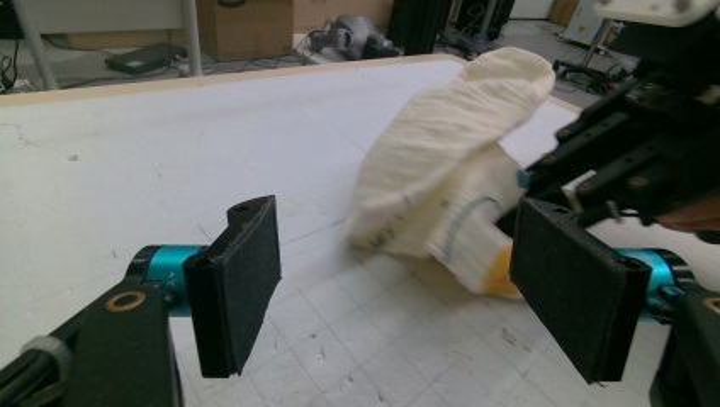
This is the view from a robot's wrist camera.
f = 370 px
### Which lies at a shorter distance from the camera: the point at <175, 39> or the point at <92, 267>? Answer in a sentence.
Of the point at <92, 267> and the point at <175, 39>, the one nearer the lens is the point at <92, 267>.

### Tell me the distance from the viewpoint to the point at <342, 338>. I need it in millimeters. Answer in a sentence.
The distance from the camera to the point at <342, 338> is 166 millimeters.

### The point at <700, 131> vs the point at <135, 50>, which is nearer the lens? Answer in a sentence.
In the comparison between the point at <700, 131> and the point at <135, 50>, the closer to the camera is the point at <700, 131>.

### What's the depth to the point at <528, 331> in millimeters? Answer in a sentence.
The range from the camera to the point at <528, 331> is 185 millimeters.

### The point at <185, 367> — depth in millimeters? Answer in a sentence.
In camera coordinates, the point at <185, 367> has a depth of 145 millimeters.

